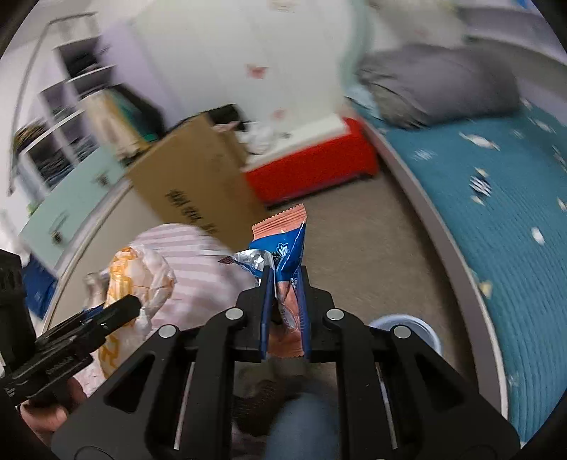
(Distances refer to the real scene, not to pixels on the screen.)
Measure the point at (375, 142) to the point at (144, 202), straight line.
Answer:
50.8 in.
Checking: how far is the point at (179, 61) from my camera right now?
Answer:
42.3 in.
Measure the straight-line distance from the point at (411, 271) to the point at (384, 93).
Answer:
30.8 in.
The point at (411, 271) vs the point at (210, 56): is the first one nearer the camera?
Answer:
Yes.
